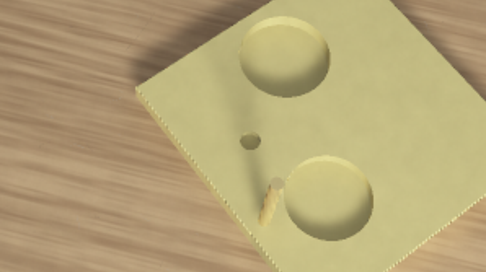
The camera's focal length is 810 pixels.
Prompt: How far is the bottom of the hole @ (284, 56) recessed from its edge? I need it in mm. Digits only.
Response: 8

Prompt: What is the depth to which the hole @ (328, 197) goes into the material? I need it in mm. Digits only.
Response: 7

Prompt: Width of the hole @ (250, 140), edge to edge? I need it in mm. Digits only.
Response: 10

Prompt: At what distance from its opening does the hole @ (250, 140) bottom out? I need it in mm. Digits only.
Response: 4

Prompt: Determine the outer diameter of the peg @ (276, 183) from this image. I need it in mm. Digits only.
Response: 6

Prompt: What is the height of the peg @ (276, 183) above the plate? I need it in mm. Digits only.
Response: 54

